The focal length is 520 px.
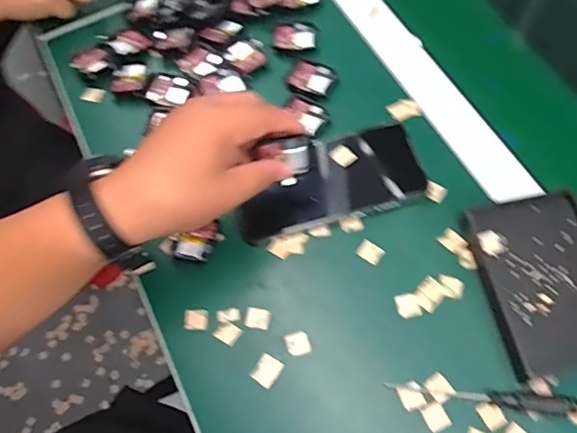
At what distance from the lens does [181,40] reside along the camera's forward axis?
549 millimetres

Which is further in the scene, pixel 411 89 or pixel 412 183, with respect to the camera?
pixel 411 89

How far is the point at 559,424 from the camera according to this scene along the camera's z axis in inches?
14.54

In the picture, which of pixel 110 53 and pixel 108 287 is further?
pixel 108 287

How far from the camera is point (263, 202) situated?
450 millimetres

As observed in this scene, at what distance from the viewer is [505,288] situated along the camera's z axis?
40.0 cm

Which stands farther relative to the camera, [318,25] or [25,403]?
[25,403]

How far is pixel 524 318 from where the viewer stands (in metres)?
0.390

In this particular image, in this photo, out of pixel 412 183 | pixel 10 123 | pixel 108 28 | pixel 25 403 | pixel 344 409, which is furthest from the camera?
pixel 25 403

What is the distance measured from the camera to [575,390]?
379 mm

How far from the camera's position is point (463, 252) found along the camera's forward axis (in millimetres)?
429

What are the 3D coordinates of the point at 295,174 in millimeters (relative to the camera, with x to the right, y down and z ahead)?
(5, -33, 416)

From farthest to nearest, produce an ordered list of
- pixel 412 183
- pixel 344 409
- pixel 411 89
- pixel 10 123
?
pixel 10 123 → pixel 411 89 → pixel 412 183 → pixel 344 409

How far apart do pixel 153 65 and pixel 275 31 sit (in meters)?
0.130

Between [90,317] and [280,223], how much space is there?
0.877m

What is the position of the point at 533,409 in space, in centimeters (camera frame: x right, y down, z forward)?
(17.3, 13.6, 37.0)

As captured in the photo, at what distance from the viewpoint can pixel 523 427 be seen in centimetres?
37.1

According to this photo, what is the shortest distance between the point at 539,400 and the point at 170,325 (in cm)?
28.0

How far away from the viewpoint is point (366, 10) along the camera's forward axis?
0.548 m

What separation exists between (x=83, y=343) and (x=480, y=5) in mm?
1016

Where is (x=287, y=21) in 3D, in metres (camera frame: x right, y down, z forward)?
(-0.001, -0.201, 0.541)

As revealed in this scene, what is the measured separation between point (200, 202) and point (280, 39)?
9.92 inches
